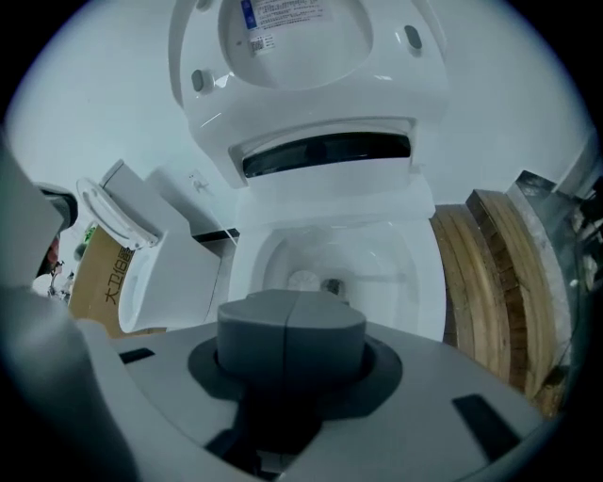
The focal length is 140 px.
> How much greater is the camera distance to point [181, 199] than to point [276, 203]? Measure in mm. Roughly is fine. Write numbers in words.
Three hundred millimetres
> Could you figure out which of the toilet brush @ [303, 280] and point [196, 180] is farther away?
Point [196, 180]
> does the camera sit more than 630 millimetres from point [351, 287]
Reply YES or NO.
NO
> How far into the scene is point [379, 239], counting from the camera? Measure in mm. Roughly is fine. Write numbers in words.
Two hundred ninety-nine millimetres
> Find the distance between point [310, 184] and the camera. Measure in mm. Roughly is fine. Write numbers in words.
Two hundred thirty millimetres
